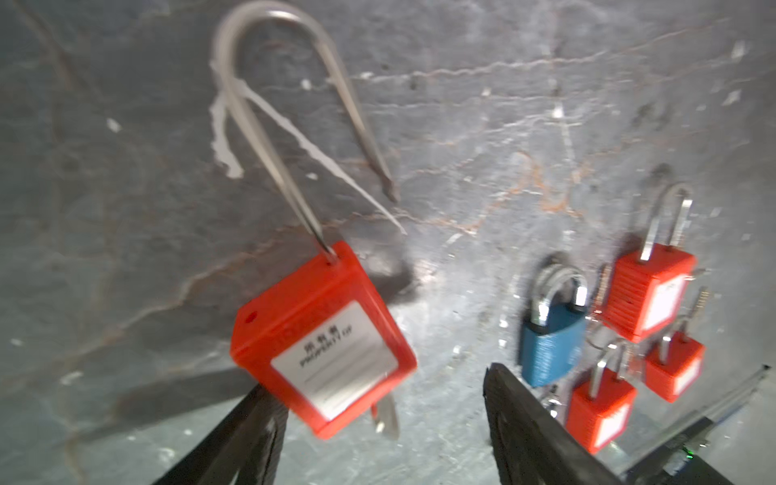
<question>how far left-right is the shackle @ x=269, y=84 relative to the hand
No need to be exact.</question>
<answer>Left 3 centimetres.</answer>
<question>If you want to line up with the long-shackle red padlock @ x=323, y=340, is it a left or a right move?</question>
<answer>Left.</answer>
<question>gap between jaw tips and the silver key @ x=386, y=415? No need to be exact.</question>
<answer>Approximately 5 centimetres.</answer>
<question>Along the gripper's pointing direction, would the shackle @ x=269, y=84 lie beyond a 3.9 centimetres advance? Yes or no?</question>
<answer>No.</answer>
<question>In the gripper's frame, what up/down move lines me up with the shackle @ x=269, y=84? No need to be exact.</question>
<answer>Up 9 centimetres.</answer>
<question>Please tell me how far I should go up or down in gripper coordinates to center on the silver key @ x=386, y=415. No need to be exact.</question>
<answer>Down 4 centimetres.</answer>
